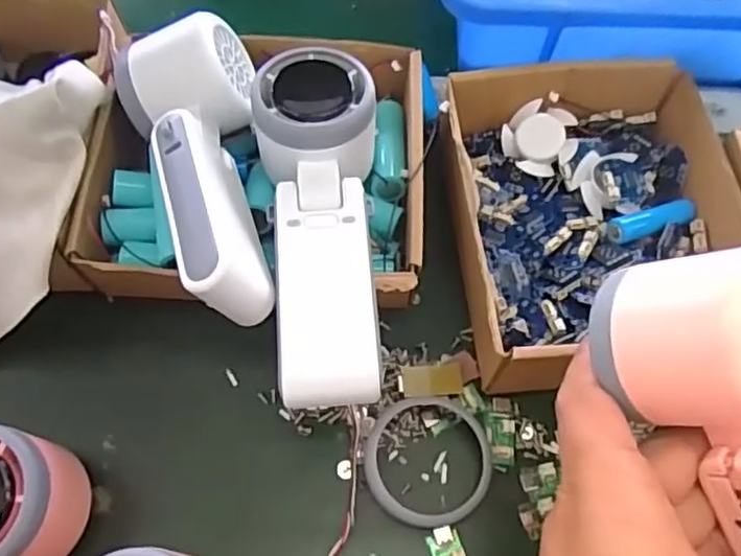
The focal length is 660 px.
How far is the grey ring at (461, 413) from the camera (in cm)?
30.8
